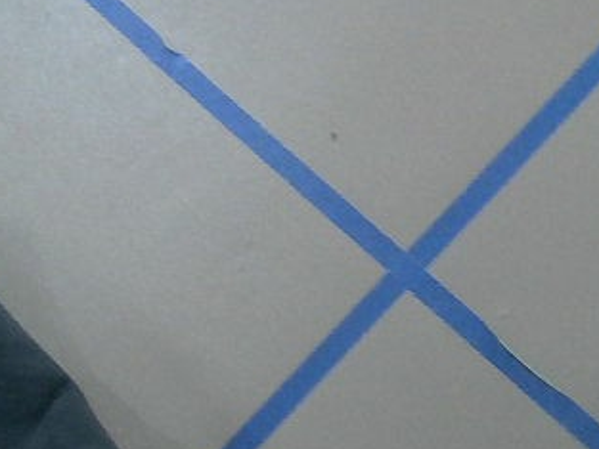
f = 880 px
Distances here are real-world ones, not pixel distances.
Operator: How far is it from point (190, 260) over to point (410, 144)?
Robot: 9.8 centimeters
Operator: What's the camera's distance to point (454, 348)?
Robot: 34.0 centimeters
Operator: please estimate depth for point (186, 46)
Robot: 37.3 centimeters
